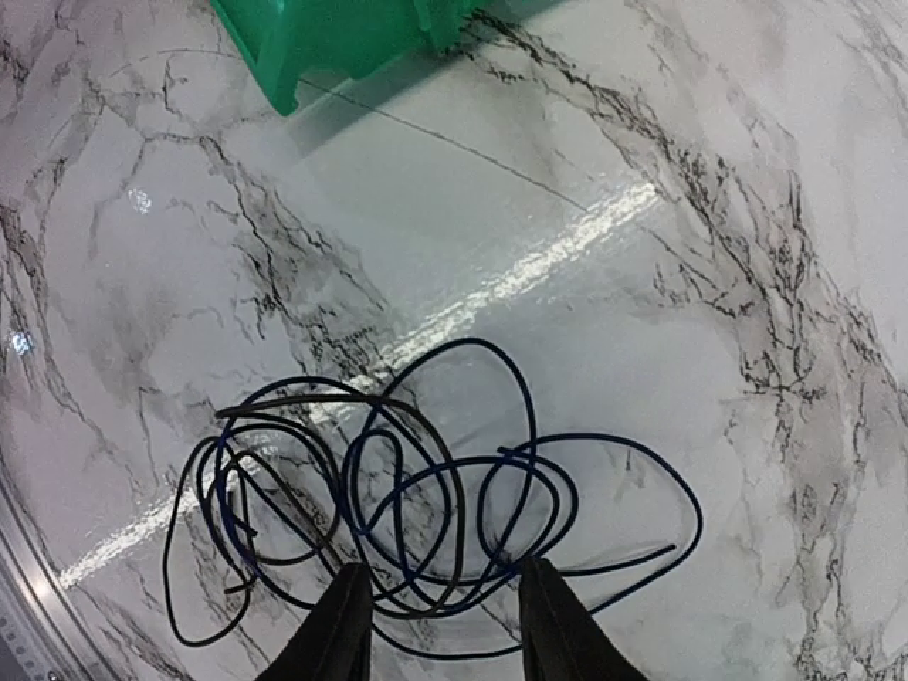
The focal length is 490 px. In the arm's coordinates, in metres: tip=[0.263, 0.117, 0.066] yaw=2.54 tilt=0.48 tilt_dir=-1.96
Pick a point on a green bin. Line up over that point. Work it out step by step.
Green bin: pixel (285, 39)
Going straight down, the gripper lands at: (464, 502)
Gap right in the image ≈ -0.039 m
Gap up in the image ≈ 0.126 m
Image right, in the arm's axes = (cos(yaw), sin(yaw)) = (cos(2.54), sin(2.54)) = (-0.824, 0.566)
Image up, in the arm's axes = (-sin(yaw), cos(yaw)) = (-0.566, -0.824)
Move = gap right × image right + gap up × image up = -0.039 × (-0.824, 0.566) + 0.126 × (-0.566, -0.824) = (-0.039, -0.126) m
Goal = tip + move = (0.263, 0.117) + (-0.039, -0.126) = (0.224, -0.009) m
Length of the move = √((-0.039)² + (-0.126)²) = 0.132 m
Lined up to begin with (within 0.02 m)? 0.132 ≥ 0.02, so no
